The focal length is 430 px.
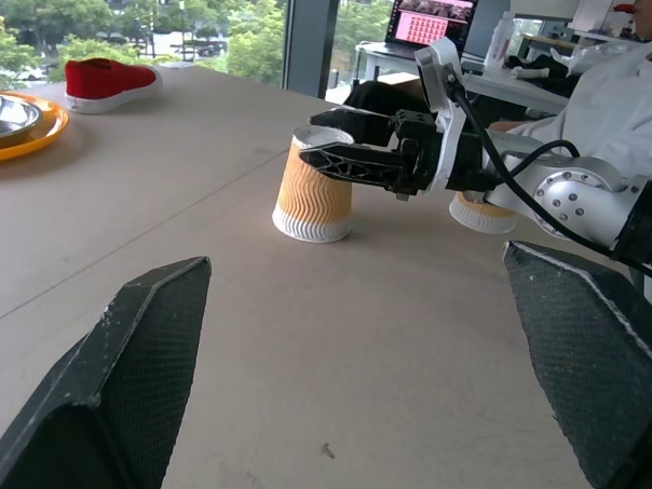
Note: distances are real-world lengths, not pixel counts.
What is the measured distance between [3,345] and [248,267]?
0.542ft

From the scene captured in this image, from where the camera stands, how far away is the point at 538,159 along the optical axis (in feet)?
1.04

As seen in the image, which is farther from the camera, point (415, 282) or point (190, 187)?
point (190, 187)

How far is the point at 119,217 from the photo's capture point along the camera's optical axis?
375 mm

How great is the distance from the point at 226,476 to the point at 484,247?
305 millimetres

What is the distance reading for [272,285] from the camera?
326 millimetres

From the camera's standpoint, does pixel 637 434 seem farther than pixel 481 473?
No

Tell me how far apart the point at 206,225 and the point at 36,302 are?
147 mm

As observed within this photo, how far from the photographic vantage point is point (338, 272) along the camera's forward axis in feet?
1.15

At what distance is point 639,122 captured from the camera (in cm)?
70.5

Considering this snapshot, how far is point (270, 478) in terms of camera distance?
20.5cm

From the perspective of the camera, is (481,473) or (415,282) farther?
(415,282)

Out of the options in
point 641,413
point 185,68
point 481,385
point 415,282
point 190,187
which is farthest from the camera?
point 185,68

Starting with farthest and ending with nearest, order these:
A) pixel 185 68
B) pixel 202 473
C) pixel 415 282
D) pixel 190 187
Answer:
pixel 185 68 > pixel 190 187 > pixel 415 282 > pixel 202 473

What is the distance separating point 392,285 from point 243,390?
150mm

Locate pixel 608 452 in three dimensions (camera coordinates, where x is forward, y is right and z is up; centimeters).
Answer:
(6.7, 4.4, -3.3)

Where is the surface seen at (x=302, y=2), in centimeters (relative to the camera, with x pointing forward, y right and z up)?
(122.6, -6.6, 70.4)

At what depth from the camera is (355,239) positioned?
1.297 feet

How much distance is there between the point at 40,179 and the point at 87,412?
0.44 meters

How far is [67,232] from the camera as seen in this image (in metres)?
0.35

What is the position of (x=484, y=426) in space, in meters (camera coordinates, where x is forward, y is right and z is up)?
(0.245, 0.091, -0.104)

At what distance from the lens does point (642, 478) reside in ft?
0.21

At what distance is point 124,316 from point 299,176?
298 millimetres
